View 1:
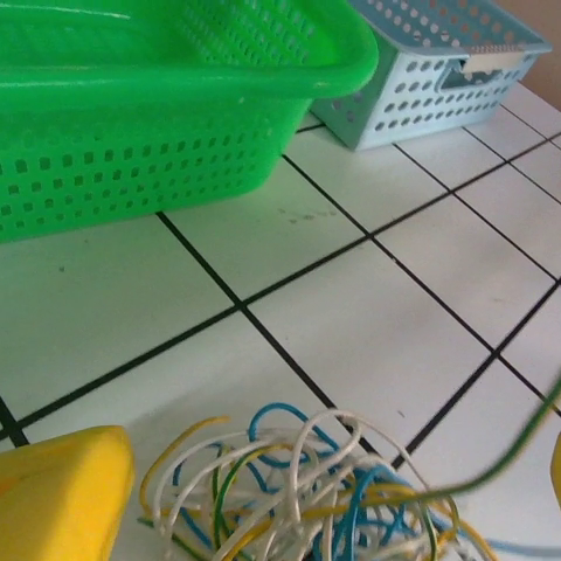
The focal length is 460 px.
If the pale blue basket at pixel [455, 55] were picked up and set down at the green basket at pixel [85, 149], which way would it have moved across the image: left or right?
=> left
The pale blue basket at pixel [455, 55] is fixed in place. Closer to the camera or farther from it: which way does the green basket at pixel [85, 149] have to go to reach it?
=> farther
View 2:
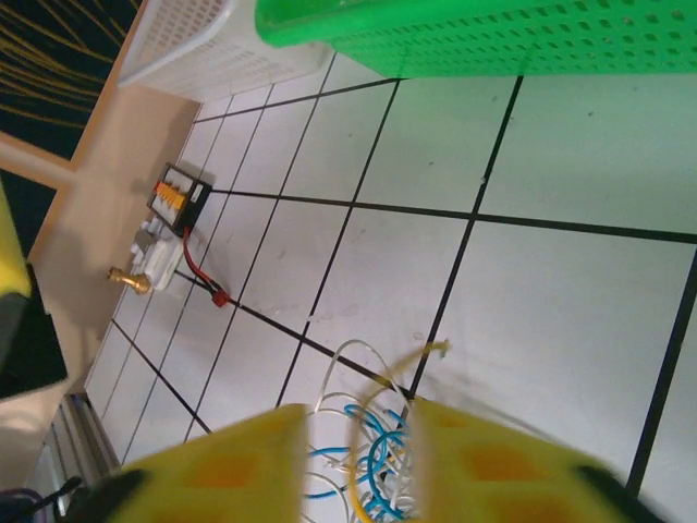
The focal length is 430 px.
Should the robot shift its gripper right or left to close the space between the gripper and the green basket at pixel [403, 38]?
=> right
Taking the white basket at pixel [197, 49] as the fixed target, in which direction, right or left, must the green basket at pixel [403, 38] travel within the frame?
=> left
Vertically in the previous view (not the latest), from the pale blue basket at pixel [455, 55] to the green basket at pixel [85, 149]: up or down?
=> down
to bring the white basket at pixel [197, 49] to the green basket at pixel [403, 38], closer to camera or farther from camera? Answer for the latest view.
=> closer
